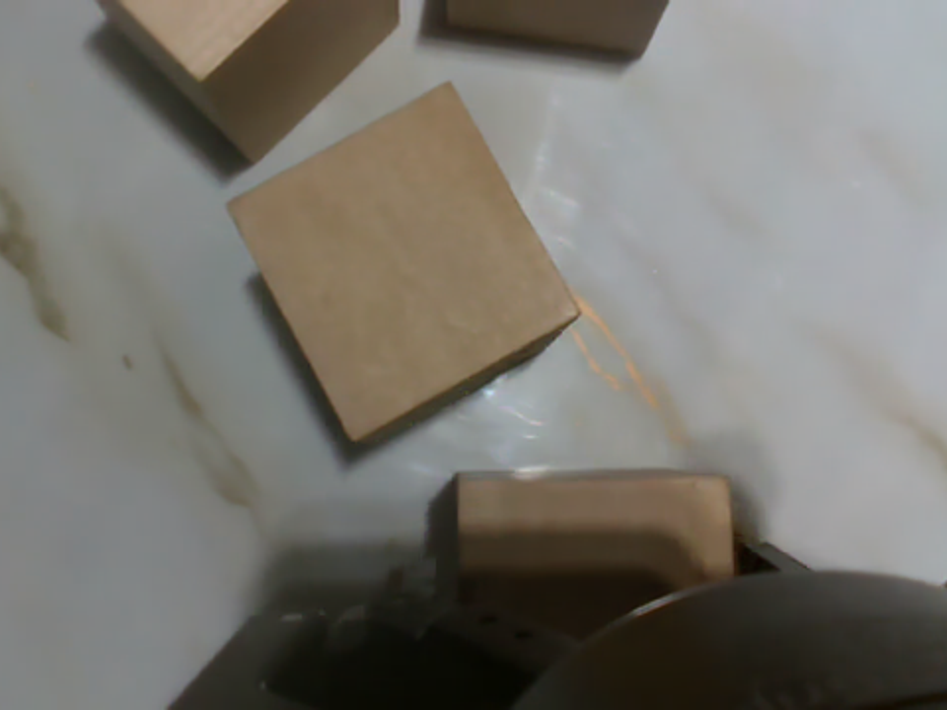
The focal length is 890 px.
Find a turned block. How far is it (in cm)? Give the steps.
Location: (584, 545)
Opposite edges: (458, 558), (732, 552)
Size in the image = √((732 - 458)² + (558 - 552)²) = 274 px
True size ≈ 5.8 cm
Distance from the camera = focal length · true size / size in the image = 890 · 5.8 / 274 = 18.8 cm
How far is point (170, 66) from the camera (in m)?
0.209
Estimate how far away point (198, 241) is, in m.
0.255
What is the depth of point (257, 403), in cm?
25.1
